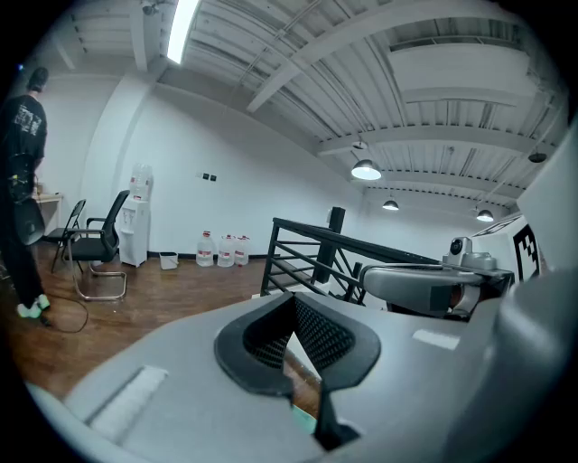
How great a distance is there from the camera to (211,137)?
161.4cm

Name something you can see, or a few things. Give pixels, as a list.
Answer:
- dustpan [302,420]
- person [22,180]
- office chair [98,243]

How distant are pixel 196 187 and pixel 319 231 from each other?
1.84 metres

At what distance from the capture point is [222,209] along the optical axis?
200.7 centimetres

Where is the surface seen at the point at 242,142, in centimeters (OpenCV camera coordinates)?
(-76.4, -138.3, 191.5)

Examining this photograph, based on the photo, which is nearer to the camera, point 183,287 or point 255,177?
point 183,287

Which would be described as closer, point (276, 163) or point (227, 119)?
point (227, 119)

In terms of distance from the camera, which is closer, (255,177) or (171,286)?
(171,286)

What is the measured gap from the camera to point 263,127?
2035mm

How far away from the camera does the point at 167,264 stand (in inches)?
53.67

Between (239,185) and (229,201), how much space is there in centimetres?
29.8

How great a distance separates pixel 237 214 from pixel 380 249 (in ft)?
6.86

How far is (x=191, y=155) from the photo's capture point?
152.8 cm

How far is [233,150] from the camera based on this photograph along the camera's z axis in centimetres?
187.2

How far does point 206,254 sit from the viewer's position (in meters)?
1.79

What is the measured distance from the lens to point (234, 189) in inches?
80.71

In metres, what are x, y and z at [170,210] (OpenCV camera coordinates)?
(-1.659, -0.253, 1.526)

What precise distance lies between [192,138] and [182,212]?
1.06 metres
